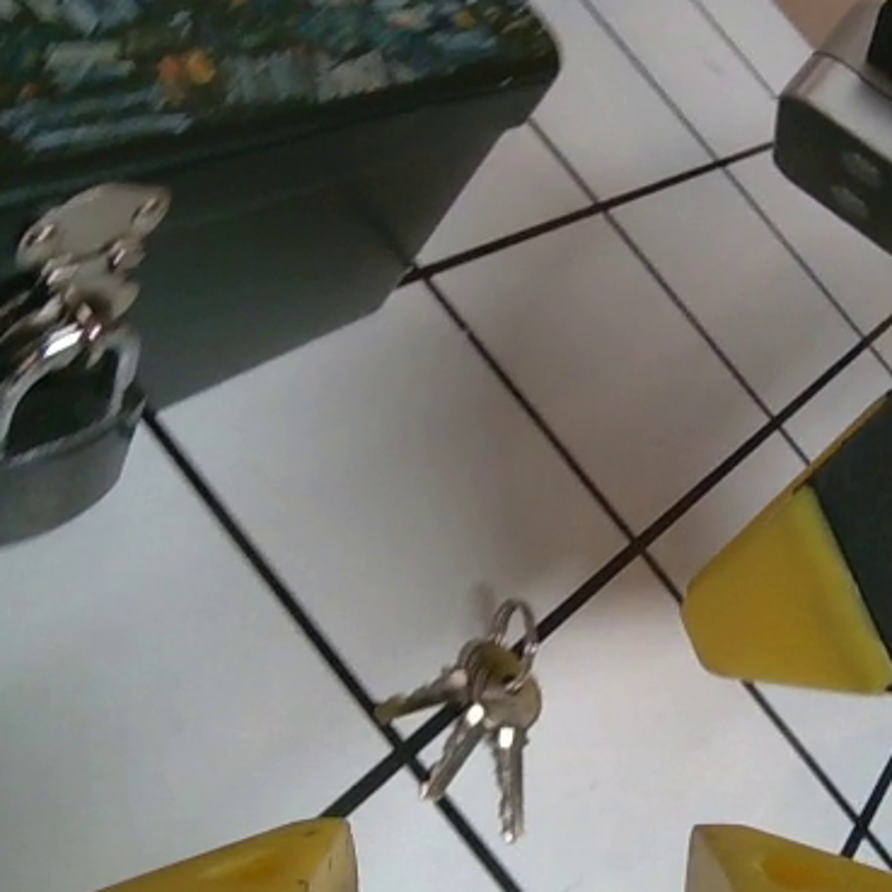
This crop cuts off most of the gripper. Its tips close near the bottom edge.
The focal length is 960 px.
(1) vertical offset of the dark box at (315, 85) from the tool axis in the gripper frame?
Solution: 0.067 m up
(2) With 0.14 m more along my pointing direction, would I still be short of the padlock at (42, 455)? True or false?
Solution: false
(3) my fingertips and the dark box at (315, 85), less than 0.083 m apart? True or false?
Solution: false
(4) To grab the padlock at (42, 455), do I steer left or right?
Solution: left
